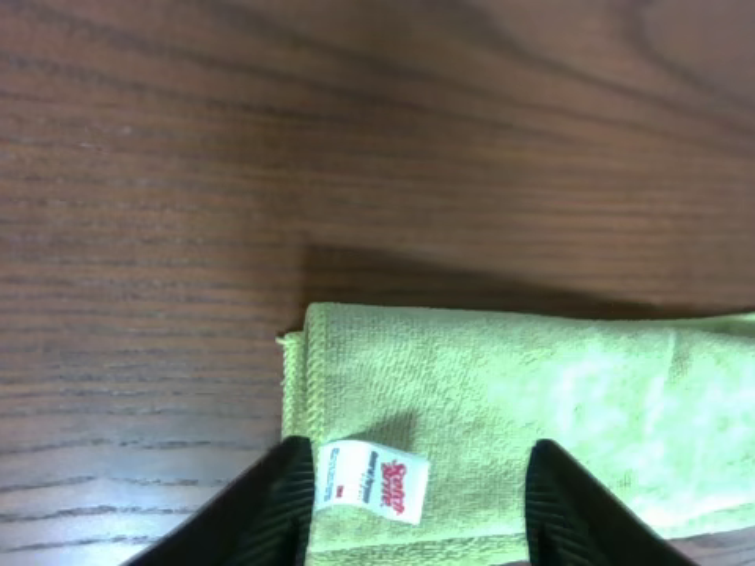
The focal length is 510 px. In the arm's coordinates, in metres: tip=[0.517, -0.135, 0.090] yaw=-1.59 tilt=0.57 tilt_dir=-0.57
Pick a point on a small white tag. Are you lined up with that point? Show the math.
Small white tag: at (371, 477)
Where the gripper would land: (343, 397)
Gap right in the image: about 0.009 m
Gap up in the image: about -0.026 m
Image right, in the arm's axes = (cos(yaw), sin(yaw)) = (cos(-1.59), sin(-1.59)) = (-0.019, -1.000)
Image up, in the arm's axes = (-sin(yaw), cos(yaw)) = (1.000, -0.019)
Move = gap right * image right + gap up * image up = 0.009 * (-0.019, -1.000) + (-0.026) * (1.000, -0.019) = (-0.026, -0.009) m
Target = tip + move = (0.517, -0.135) + (-0.026, -0.009) = (0.491, -0.144) m
Distance to move = sqrt((-0.026)^2 + (-0.009)^2) = 0.028 m
Lined up (within 0.02 m)? 0.028 >= 0.02, so no
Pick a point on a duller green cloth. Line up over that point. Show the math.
Duller green cloth: at (732, 417)
Where the gripper would land: (343, 397)
Gap right in the image: about 0.166 m
Gap up in the image: about -0.018 m
Image right, in the arm's axes = (cos(yaw), sin(yaw)) = (cos(-1.59), sin(-1.59)) = (-0.019, -1.000)
Image up, in the arm's axes = (-sin(yaw), cos(yaw)) = (1.000, -0.019)
Move = gap right * image right + gap up * image up = 0.166 * (-0.019, -1.000) + (-0.018) * (1.000, -0.019) = (-0.021, -0.166) m
Target = tip + move = (0.517, -0.135) + (-0.021, -0.166) = (0.496, -0.301) m
Distance to move = sqrt((-0.021)^2 + (-0.166)^2) = 0.167 m
Lined up already (within 0.02 m)? 0.167 >= 0.02, so no
